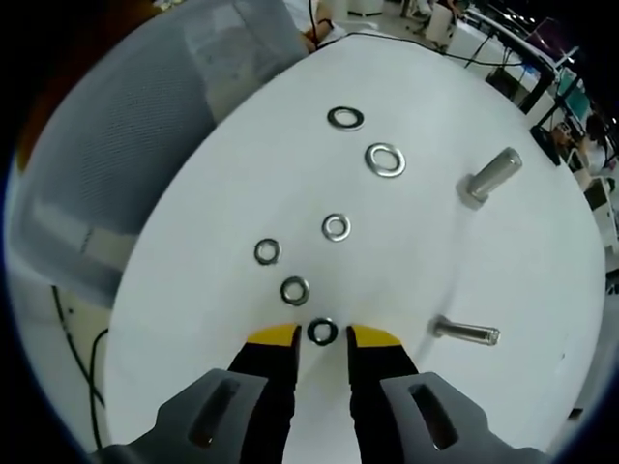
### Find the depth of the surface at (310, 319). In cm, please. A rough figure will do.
12 centimeters

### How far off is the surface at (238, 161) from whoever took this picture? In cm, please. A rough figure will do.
16 centimeters

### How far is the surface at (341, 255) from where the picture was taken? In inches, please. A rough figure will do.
5 inches

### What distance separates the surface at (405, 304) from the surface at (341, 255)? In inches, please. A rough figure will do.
2 inches

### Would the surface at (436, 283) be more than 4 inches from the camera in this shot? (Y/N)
Y

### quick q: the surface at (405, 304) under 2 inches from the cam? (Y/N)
N

